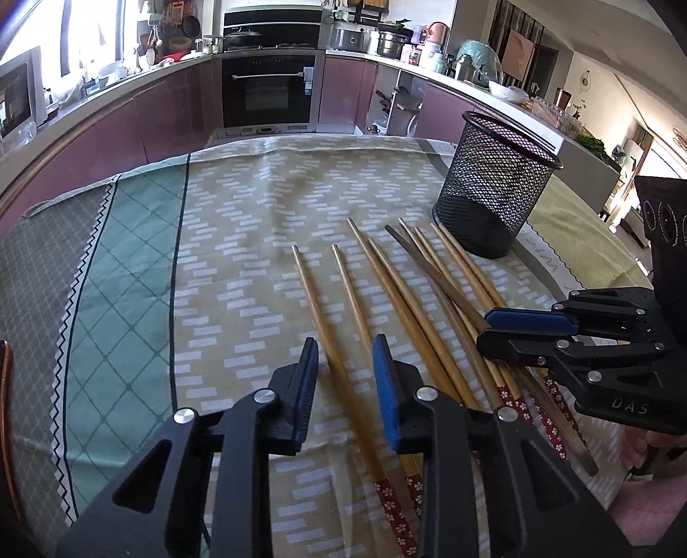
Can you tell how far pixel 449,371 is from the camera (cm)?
13.0
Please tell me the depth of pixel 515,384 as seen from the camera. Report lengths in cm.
12.6
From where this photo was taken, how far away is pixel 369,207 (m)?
0.218
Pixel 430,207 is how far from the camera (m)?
0.236
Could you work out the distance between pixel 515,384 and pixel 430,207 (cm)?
17.0
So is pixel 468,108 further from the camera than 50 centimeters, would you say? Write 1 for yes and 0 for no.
1
